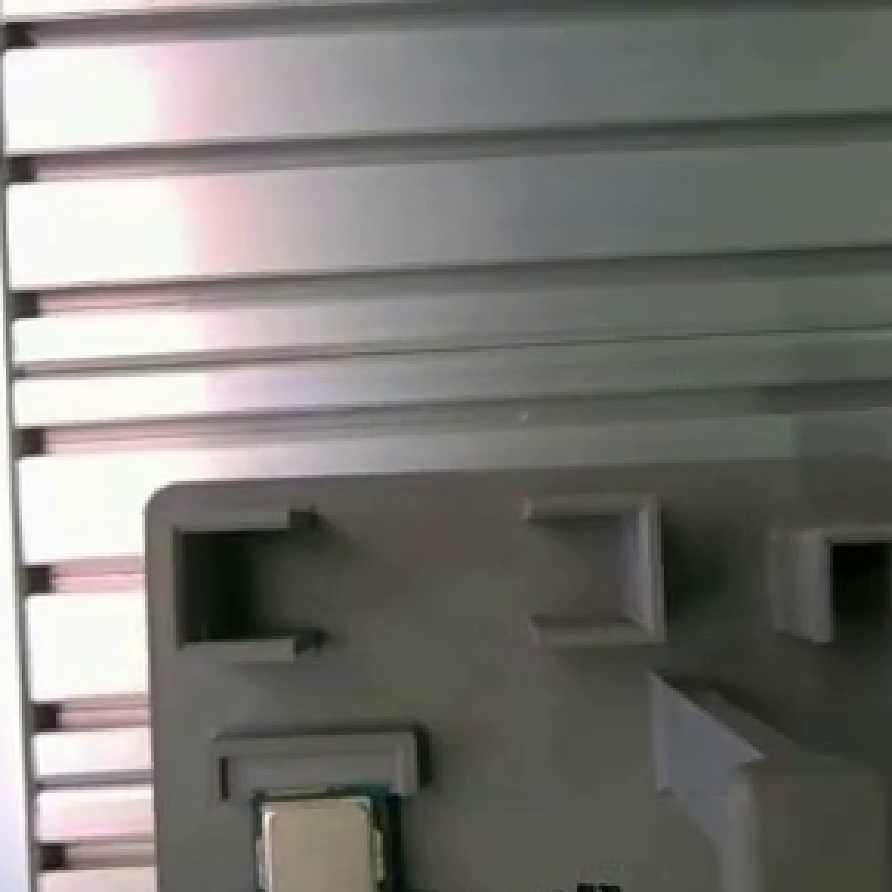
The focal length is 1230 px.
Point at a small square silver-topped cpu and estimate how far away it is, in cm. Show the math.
Pixel: (319, 837)
Edges: (257, 862), (380, 855)
Size in pixels = √((380 − 257)² + (862 − 855)²) = 123 px
Real size ≈ 3.3 cm
Depth = focal length × real size ÷ size in pixels = 1230 × 3.3 ÷ 123 = 33.0 cm
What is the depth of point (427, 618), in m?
0.345
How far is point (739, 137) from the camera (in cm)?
36.0
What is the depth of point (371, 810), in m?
0.330
